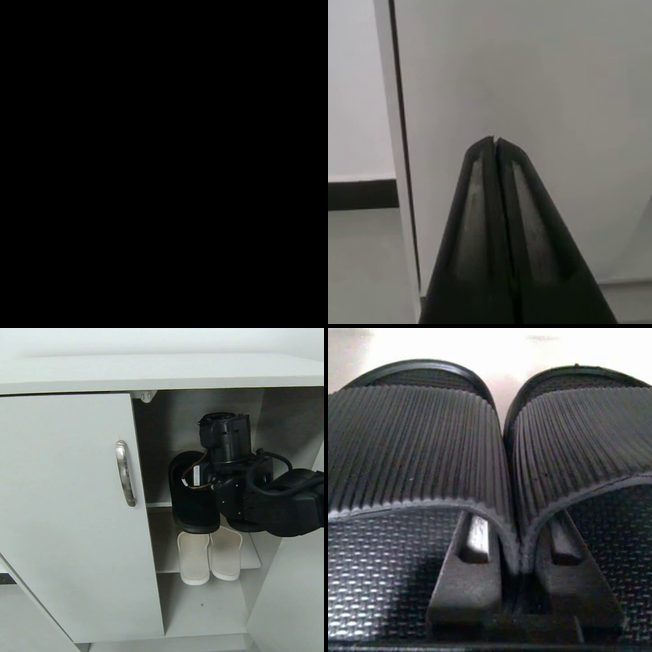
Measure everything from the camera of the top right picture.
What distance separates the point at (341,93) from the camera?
Around 63.0 cm
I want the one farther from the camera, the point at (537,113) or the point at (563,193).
The point at (563,193)
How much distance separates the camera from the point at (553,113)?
Around 33.7 cm
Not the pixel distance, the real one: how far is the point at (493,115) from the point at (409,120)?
Around 6.4 cm
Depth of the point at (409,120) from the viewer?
Around 31.3 cm
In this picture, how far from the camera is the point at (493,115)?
Around 32.7 cm
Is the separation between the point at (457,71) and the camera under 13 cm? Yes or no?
No
